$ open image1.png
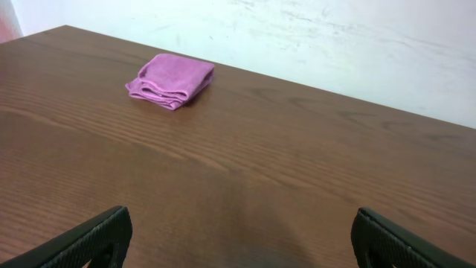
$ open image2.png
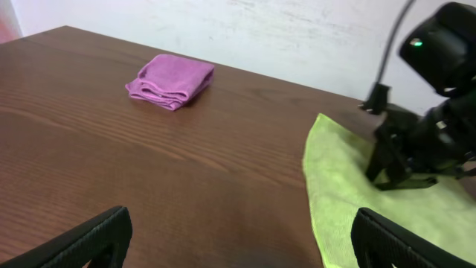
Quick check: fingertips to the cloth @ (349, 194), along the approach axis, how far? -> Something like 0.184 metres.
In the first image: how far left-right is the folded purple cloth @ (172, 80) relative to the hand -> Something like 0.121 metres to the left.
